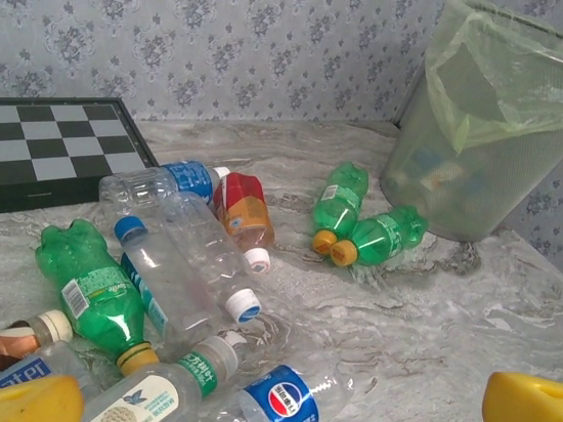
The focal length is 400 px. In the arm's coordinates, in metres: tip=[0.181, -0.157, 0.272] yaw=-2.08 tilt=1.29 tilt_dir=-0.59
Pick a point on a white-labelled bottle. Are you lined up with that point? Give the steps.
White-labelled bottle: at (139, 420)
Going straight down, the gripper lands: below the image
Error right in the image ≈ -0.041 m
Error up in the image ≈ 0.074 m
Image right, in the arm's axes = (cos(yaw), sin(yaw)) = (cos(-2.08), sin(-2.08)) = (-0.487, -0.873)
Image up, in the arm's axes = (-sin(yaw), cos(yaw)) = (0.873, -0.487)
Move = error right × image right + error up × image up = -0.041 × (-0.487, -0.873) + 0.074 × (0.873, -0.487) = (0.085, 0.000) m
Goal = tip + move = (0.181, -0.157) + (0.085, 0.000) = (0.266, -0.157) m
Length of the move = √(0.085² + 0.000²) = 0.085 m
Lined up (within 0.02 m)? 0.085 ≥ 0.02, so no
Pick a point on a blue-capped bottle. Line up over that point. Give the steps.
Blue-capped bottle: at (305, 391)
Going straight down, the gripper lands: below the image
Error right in the image ≈ 0.079 m
Error up in the image ≈ 0.114 m
Image right, in the arm's axes = (cos(yaw), sin(yaw)) = (cos(-2.08), sin(-2.08)) = (-0.487, -0.873)
Image up, in the arm's axes = (-sin(yaw), cos(yaw)) = (0.873, -0.487)
Move = error right × image right + error up × image up = 0.079 × (-0.487, -0.873) + 0.114 × (0.873, -0.487) = (0.061, -0.124) m
Goal = tip + move = (0.181, -0.157) + (0.061, -0.124) = (0.242, -0.281) m
Length of the move = √(0.061² + (-0.124)²) = 0.138 m
Lined up to begin with (within 0.02 m)? 0.138 ≥ 0.02, so no
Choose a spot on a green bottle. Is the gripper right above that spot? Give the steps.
Green bottle: at (337, 209)
Going straight down, the gripper lands: below the image
Error right in the image ≈ 0.135 m
Error up in the image ≈ 0.378 m
Image right, in the arm's axes = (cos(yaw), sin(yaw)) = (cos(-2.08), sin(-2.08)) = (-0.487, -0.873)
Image up, in the arm's axes = (-sin(yaw), cos(yaw)) = (0.873, -0.487)
Move = error right × image right + error up × image up = 0.135 × (-0.487, -0.873) + 0.378 × (0.873, -0.487) = (0.264, -0.302) m
Goal = tip + move = (0.181, -0.157) + (0.264, -0.302) = (0.445, -0.459) m
Length of the move = √(0.264² + (-0.302)²) = 0.401 m
Lined up (within 0.02 m)? 0.401 ≥ 0.02, so no
